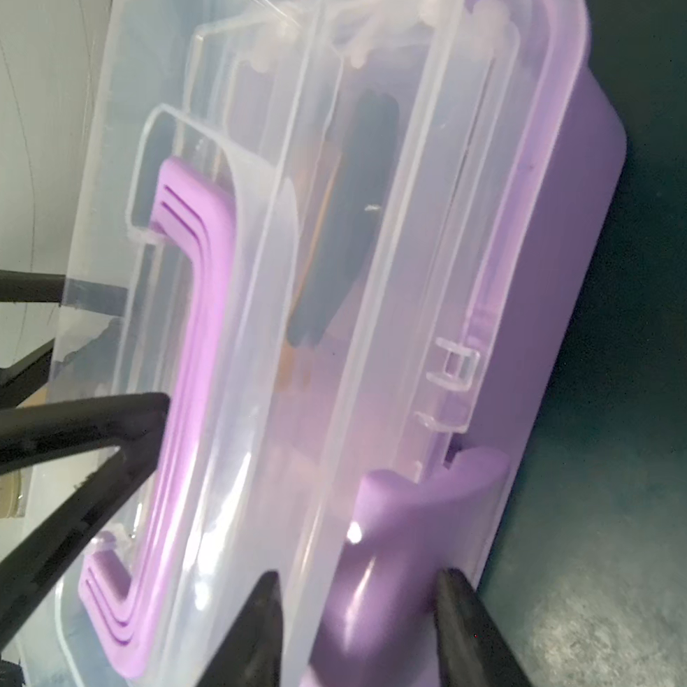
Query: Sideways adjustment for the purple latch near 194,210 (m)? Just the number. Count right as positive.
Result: -0.037
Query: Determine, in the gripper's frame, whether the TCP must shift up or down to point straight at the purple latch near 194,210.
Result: up
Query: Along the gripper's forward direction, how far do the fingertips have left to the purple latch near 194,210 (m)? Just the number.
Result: 0.054
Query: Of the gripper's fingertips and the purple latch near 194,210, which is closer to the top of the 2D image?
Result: the purple latch near 194,210
